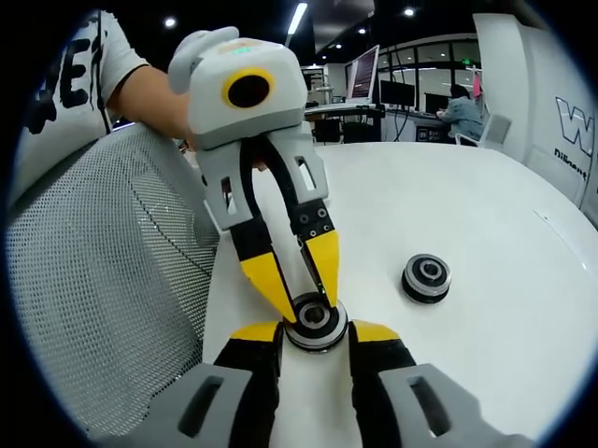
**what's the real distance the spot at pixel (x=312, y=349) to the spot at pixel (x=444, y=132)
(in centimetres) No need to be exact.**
235 cm

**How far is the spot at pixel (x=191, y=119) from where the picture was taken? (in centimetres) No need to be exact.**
I'd say 8 cm.

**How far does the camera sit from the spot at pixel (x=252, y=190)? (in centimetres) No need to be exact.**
Estimated at 13 cm.

